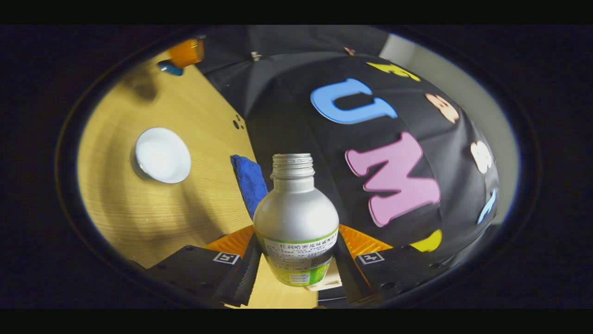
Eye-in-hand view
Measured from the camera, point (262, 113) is 0.72 meters away.
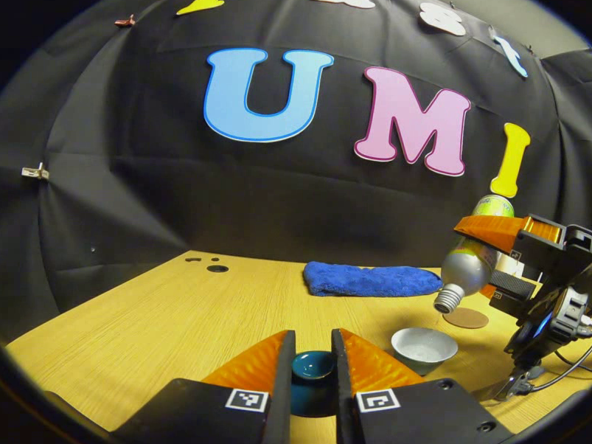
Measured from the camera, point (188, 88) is 0.48 meters away.
